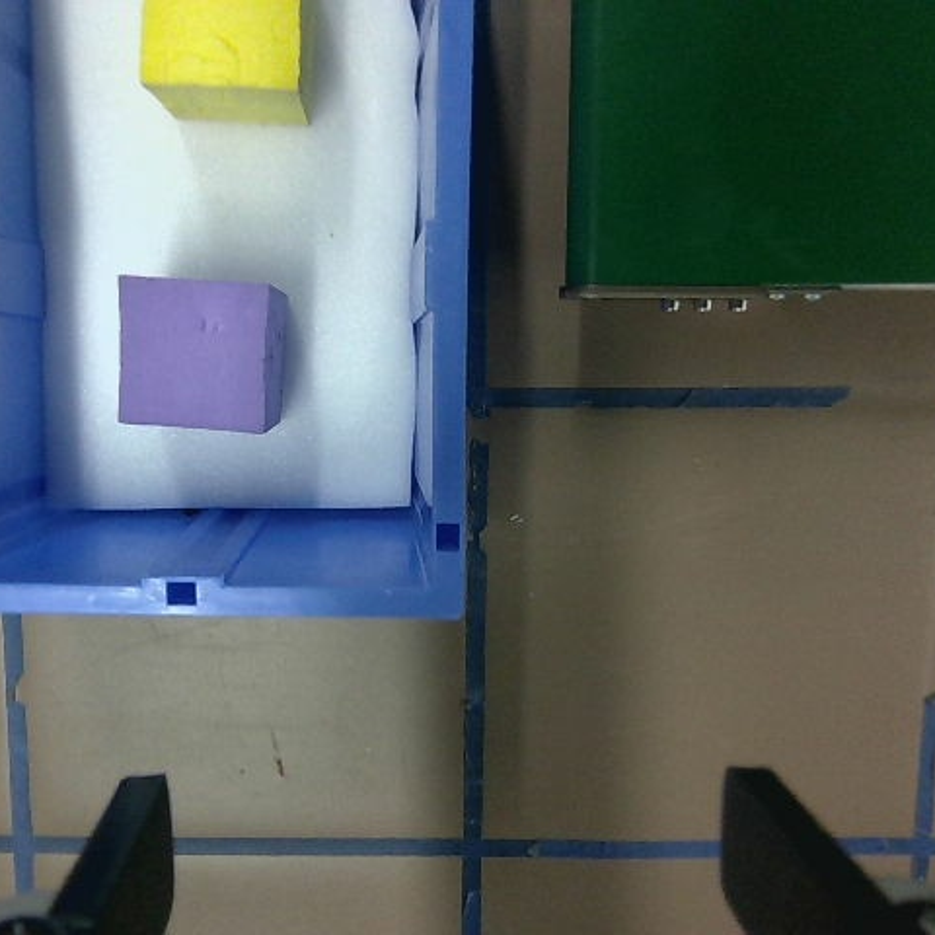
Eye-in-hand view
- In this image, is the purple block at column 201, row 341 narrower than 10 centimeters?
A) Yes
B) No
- A)
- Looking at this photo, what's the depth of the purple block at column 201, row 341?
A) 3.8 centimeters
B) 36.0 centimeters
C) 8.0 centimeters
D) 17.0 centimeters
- B)
